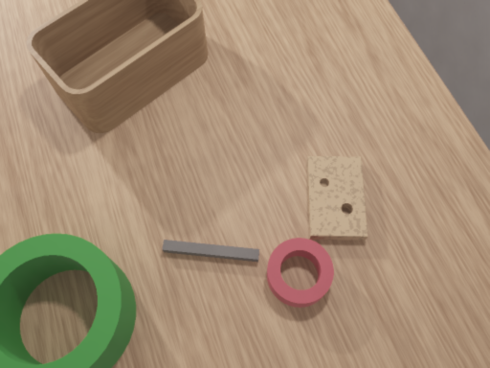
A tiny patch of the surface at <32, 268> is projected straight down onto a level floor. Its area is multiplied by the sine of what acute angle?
0 deg

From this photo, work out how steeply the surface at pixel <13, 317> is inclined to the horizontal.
90 deg

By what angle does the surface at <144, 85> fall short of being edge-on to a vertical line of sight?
0 deg

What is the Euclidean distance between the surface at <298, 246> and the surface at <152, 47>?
8 inches

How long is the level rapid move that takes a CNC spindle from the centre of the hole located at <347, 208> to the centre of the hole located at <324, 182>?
1 inch

